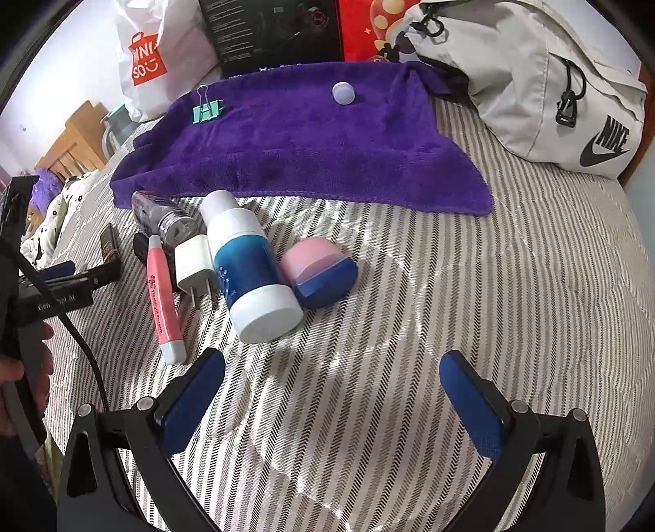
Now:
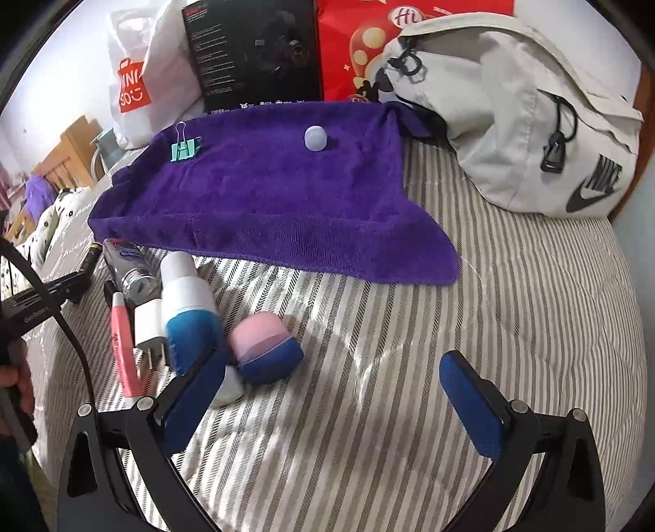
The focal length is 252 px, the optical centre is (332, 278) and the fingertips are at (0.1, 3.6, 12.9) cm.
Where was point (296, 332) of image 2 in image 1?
[350, 253]
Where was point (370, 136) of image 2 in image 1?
[395, 92]
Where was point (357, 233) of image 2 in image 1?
[404, 161]
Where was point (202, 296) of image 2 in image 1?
[252, 223]
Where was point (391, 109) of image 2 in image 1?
[413, 69]
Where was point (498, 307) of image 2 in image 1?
[529, 239]
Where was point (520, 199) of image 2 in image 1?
[538, 149]
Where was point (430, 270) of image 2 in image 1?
[469, 200]
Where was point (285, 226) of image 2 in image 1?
[331, 157]
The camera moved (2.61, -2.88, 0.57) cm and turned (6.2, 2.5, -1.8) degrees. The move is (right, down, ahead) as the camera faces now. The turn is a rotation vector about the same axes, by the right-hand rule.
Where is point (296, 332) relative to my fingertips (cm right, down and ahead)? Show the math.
In image 1: (350, 253)
Lens distortion: small
Without the rotation = (350, 253) rotated by (-6.2, -2.5, 1.8) degrees = (339, 281)
Shift in y = 281 - 332 = -51 px
Pixels from centre = 281 - 278 = 3 px
Depth = (focal length * move down - pixels from centre * move ahead) / shift = (252 * (-2.88) - 3 * 0.57) / (-51) = (-725.76 - 1.71) / (-51) = -727.47 / (-51) = 14.3 cm
Right of the camera = (x - centre x) * depth / focal length = (296 - 332) * 14.3 / 252 = -2.0 cm
Down from the camera = (y - centre y) * depth / focal length = (332 - 278) * 14.3 / 252 = 3.1 cm
Offset = (right, down, depth) - fingertips = (-2.0, 3.1, 14.3) - (0.1, 3.6, 12.9) = (-2.1, -0.5, 1.4) cm
If I closed now, would that point be between the fingertips? maybe
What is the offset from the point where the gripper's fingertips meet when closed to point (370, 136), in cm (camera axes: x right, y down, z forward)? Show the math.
In image 1: (395, 92)
Lens distortion: too large to triangulate
Depth: about 23.5 cm
Right of the camera: about 4.0 cm
Down from the camera: about -15.0 cm
Offset = (right, down, depth) - fingertips = (4.0, -15.0, 23.5) - (0.1, 3.6, 12.9) = (3.9, -18.6, 10.6) cm
If I closed now, would that point be between the fingertips? no
